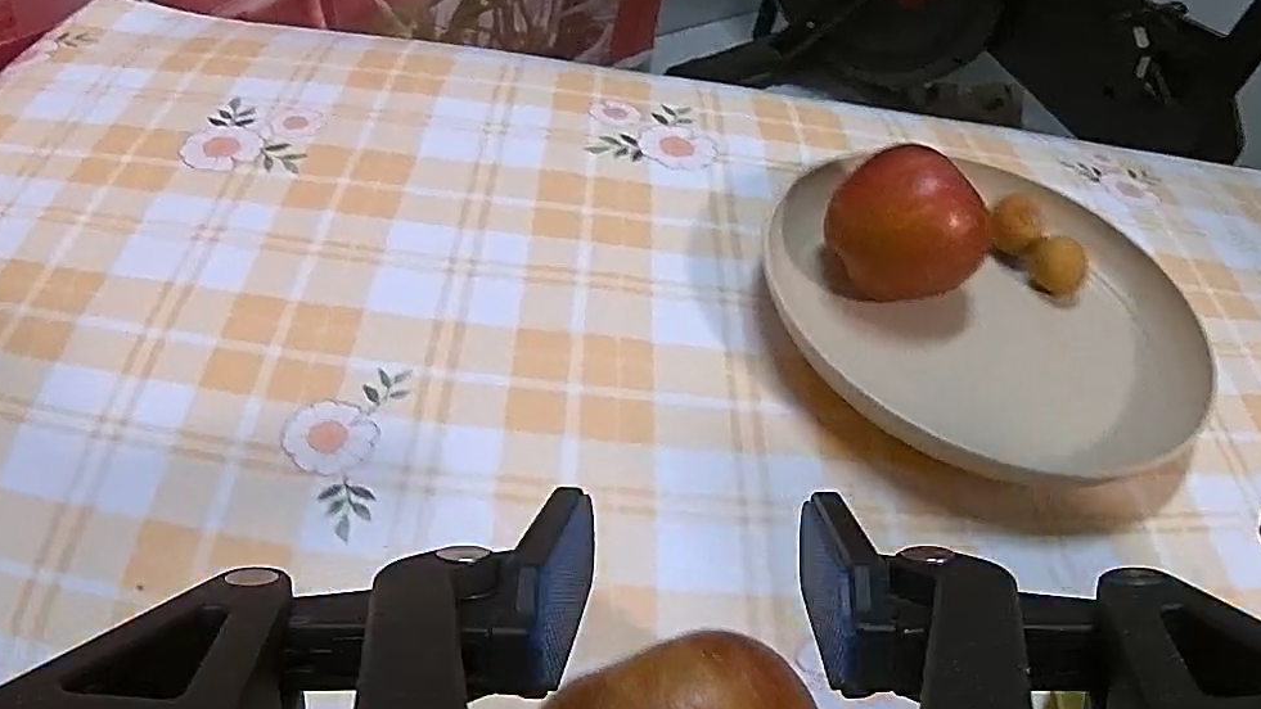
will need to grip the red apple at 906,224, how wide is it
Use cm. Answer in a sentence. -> The real-world width of the red apple at 906,224 is close to 5.9 cm.
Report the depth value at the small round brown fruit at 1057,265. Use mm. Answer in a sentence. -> The small round brown fruit at 1057,265 sits 405 mm from the camera.
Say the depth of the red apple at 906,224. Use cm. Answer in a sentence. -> Relative to the camera, the red apple at 906,224 sits at a depth of 35.4 cm.
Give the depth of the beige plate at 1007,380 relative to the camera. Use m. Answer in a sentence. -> The camera is separated from the beige plate at 1007,380 by 0.363 m.
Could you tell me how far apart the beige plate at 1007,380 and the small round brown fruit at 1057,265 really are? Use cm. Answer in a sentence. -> The small round brown fruit at 1057,265 lies at a distance from the beige plate at 1007,380 of about 7.3 cm.
